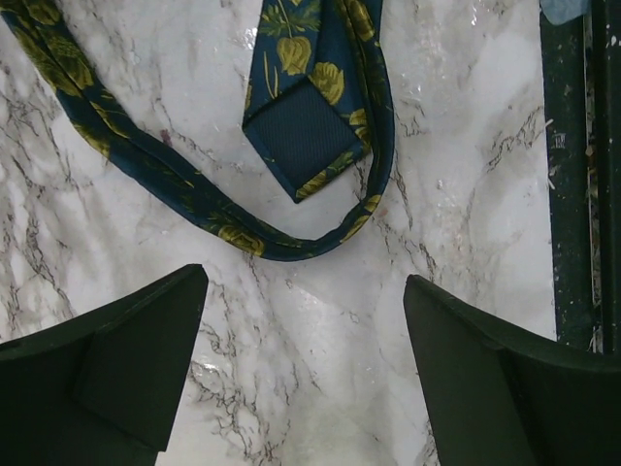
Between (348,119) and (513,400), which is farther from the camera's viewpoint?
(348,119)

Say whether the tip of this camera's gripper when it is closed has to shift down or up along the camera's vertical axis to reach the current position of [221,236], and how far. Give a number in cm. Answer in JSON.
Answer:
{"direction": "up", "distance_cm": 1.9}

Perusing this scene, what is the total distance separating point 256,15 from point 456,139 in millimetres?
126

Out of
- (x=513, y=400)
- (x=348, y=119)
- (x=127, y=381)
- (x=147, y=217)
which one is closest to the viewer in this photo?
(x=513, y=400)

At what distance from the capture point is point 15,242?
0.24 m

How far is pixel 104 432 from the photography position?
88 mm

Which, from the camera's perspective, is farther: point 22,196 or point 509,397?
point 22,196

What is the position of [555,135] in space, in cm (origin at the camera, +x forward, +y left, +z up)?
(20.3, -13.1, 5.5)

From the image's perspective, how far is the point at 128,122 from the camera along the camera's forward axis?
0.699 ft

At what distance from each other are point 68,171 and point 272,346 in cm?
16.1

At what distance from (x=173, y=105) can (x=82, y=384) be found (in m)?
0.17

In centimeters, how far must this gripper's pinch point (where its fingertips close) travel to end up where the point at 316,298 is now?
7.9

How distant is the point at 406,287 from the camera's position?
0.15 m

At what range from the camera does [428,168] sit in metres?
0.21

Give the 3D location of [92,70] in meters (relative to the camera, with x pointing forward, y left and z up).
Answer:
(0.209, 0.122, 0.093)

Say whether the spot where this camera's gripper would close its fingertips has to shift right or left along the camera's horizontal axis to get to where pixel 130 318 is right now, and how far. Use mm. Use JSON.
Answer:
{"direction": "left", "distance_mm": 42}

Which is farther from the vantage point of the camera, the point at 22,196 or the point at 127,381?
the point at 22,196

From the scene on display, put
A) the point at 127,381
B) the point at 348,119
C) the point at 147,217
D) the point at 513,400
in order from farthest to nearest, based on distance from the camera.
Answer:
the point at 147,217 > the point at 348,119 > the point at 127,381 > the point at 513,400

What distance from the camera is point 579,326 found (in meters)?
0.22

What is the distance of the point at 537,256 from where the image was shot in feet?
0.69

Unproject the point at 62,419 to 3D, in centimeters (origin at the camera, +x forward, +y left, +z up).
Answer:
(7.4, 4.9, -3.6)

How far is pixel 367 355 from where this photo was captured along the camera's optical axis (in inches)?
9.05

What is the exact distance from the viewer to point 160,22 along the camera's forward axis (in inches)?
8.11

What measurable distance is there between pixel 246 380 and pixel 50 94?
20.6cm

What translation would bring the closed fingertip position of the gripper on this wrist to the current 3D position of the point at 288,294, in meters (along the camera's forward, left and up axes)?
(0.078, 0.008, -0.015)

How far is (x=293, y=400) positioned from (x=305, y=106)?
0.580 ft

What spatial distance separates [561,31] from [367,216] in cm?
14.0
